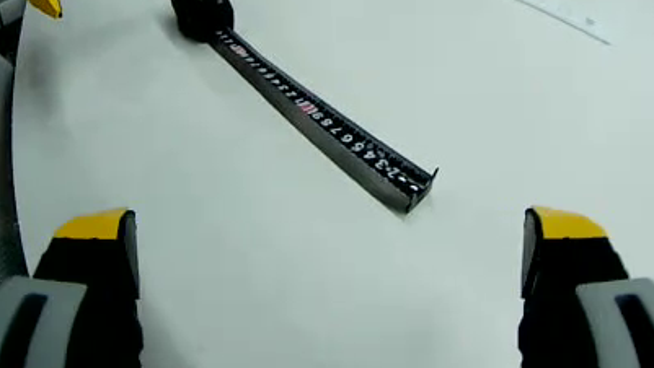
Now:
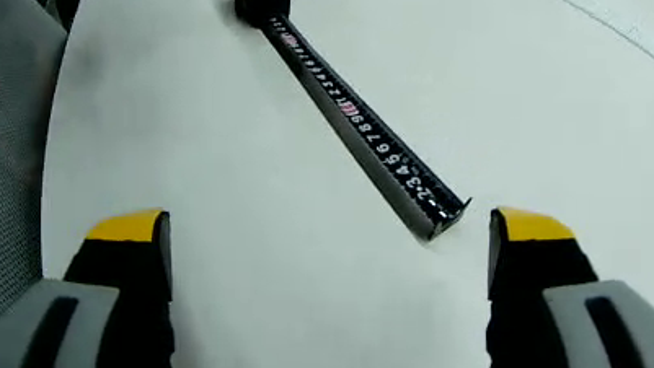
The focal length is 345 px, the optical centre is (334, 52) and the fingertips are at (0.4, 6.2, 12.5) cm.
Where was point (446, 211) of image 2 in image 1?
[417, 184]
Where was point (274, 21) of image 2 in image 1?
[221, 34]
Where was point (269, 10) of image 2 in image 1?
[215, 24]
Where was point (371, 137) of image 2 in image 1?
[334, 130]
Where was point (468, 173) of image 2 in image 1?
[426, 152]
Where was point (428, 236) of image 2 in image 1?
[404, 209]
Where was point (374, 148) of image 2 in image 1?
[339, 140]
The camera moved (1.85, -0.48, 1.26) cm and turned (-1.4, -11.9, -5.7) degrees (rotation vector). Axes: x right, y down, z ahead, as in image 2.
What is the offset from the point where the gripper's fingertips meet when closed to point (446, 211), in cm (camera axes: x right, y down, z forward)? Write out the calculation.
Match in image 1: (417, 184)
Lens distortion: too large to triangulate
Estimated depth ≈ 16.2 cm
Right of the camera ≈ 5.9 cm
Down from the camera ≈ 8.4 cm
Offset = (right, down, depth) - fingertips = (5.9, 8.4, 16.2) - (0.4, 6.2, 12.5) = (5.5, 2.2, 3.7) cm
Between the fingers? no
